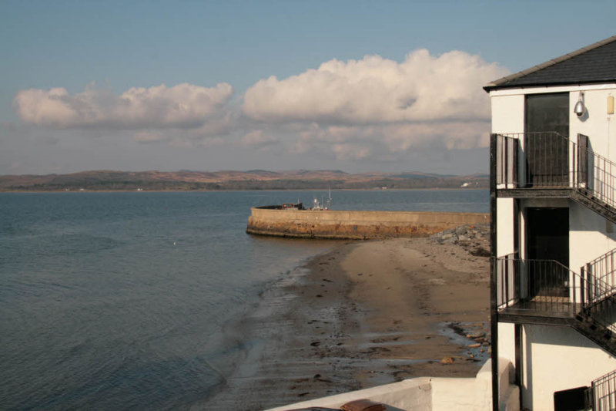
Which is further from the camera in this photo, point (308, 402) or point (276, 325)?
point (276, 325)

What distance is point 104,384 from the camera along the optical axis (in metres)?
16.6

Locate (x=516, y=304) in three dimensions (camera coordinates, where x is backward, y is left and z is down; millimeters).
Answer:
(-9906, -3795, 1810)

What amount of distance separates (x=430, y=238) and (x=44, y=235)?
168ft

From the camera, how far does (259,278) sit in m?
35.2

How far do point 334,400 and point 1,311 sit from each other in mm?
24693

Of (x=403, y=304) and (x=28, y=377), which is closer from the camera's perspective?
(x=28, y=377)

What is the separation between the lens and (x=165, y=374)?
1719 cm

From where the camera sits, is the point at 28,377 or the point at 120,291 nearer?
the point at 28,377

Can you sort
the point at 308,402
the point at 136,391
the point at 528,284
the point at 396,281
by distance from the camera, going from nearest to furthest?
1. the point at 308,402
2. the point at 528,284
3. the point at 136,391
4. the point at 396,281

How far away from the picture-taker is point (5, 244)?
60469 mm

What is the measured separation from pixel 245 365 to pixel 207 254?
105 feet

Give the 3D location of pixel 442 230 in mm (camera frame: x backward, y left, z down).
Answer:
(-51125, -12634, 2389)

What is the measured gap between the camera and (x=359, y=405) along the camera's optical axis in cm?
805

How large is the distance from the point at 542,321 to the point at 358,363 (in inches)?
317

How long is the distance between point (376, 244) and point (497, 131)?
120 feet

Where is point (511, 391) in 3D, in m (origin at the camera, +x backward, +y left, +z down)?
(-9.91, -3.71, 3.38)

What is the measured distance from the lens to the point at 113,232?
2955 inches

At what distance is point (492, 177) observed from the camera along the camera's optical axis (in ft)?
29.8

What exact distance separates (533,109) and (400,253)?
97.9 feet

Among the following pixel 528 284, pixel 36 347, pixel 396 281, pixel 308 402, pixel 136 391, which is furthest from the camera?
pixel 396 281

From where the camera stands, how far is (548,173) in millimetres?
10242

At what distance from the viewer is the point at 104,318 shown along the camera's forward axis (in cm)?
2517
